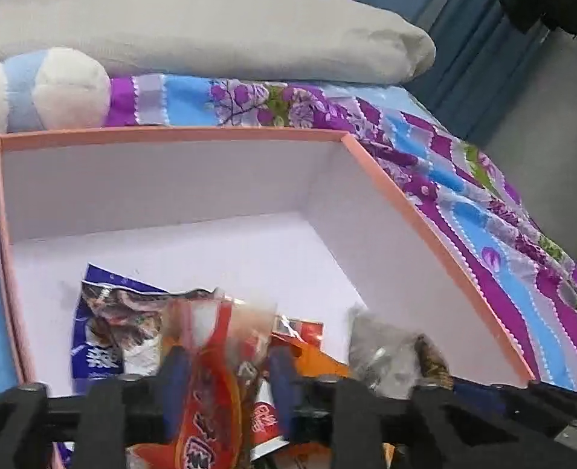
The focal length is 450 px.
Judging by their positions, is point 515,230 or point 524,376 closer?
point 524,376

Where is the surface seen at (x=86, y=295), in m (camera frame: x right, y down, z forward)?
(-0.151, 0.045, 0.313)

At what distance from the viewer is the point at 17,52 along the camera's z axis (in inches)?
17.02

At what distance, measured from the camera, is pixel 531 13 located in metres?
1.286

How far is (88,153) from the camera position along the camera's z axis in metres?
0.320

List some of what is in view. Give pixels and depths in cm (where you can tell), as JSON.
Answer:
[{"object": "blue-and-white packet", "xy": [104, 332], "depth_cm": 30.5}, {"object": "red snack packet", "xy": [210, 411]}, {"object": "pink box", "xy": [437, 250], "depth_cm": 39.6}]

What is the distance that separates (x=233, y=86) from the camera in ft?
1.899

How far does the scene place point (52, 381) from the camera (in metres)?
0.282

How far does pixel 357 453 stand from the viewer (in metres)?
0.071

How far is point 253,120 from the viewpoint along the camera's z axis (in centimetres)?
59.8

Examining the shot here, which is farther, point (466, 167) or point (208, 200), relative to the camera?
point (466, 167)

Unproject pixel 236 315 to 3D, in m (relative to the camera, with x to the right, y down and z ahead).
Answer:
(-0.019, 0.030, 0.164)

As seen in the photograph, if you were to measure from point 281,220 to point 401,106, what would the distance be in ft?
1.882

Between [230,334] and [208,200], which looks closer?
[230,334]

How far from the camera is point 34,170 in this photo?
301mm

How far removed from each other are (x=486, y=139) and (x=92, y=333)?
2.549m

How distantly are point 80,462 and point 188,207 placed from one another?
1.234 ft

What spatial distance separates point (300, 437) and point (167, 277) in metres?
0.317
